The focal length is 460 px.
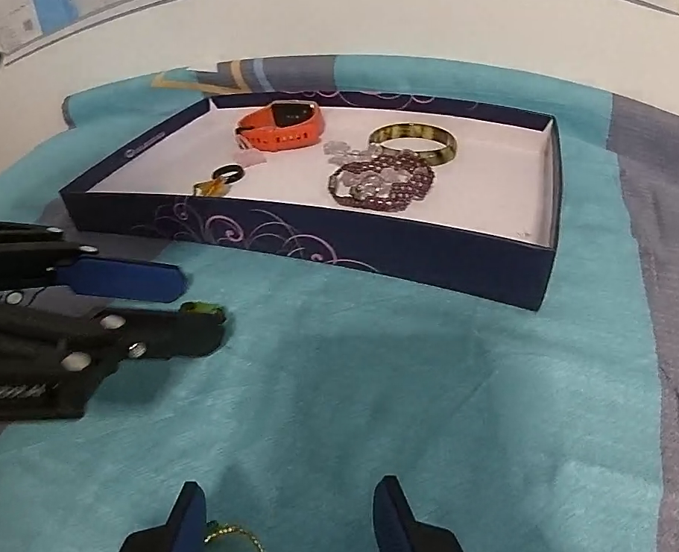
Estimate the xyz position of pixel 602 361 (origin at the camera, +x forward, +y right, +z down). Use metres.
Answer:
(0.160, 0.106, 0.028)

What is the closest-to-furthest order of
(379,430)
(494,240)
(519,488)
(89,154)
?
(519,488) → (379,430) → (494,240) → (89,154)

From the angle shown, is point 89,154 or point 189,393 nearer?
point 189,393

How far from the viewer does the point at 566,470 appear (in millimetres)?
125

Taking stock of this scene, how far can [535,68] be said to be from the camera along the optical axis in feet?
1.17

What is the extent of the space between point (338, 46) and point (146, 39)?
10.10 inches

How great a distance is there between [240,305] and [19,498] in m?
0.13

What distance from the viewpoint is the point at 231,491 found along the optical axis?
0.13m

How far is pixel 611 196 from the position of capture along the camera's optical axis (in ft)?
0.85

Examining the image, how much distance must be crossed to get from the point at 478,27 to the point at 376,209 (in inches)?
9.63

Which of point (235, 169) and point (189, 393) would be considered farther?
point (235, 169)

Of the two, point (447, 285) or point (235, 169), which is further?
point (235, 169)

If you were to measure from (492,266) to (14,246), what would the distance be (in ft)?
0.65

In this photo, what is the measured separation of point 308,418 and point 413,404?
37mm

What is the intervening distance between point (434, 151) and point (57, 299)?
0.25 m

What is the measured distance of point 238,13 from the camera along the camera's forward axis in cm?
43.5

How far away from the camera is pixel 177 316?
0.522 feet

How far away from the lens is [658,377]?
151 mm

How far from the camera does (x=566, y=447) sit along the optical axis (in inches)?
5.20

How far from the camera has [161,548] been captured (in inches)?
2.88

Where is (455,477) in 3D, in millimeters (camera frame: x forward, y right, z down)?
(128, 37, 60)

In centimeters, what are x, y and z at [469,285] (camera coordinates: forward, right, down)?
(19.1, 5.6, 0.2)

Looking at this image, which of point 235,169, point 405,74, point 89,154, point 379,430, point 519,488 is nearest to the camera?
point 519,488
